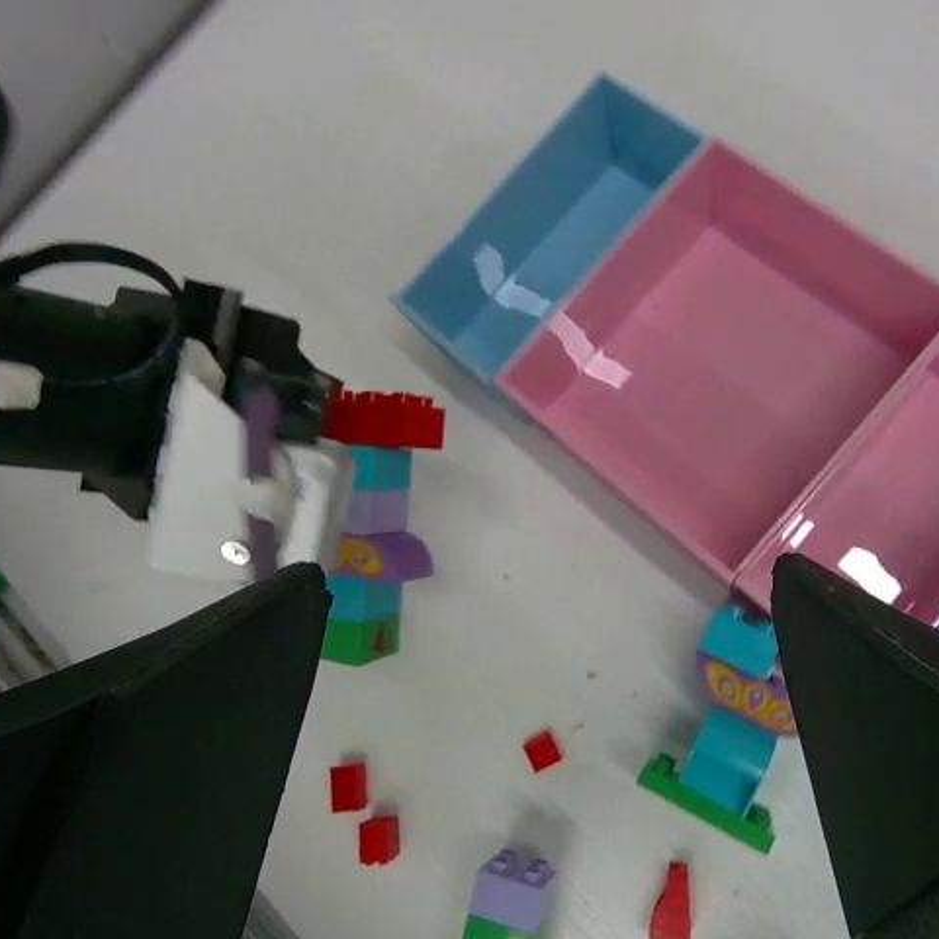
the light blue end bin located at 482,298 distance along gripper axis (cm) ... 29.5
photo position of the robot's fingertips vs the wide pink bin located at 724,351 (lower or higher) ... lower
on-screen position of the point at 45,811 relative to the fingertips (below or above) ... below
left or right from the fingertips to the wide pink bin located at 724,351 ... right
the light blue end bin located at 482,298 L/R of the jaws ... left
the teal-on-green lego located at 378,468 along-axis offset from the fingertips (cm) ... 13.3
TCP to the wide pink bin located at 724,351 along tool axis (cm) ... 24.8
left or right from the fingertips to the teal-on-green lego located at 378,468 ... left
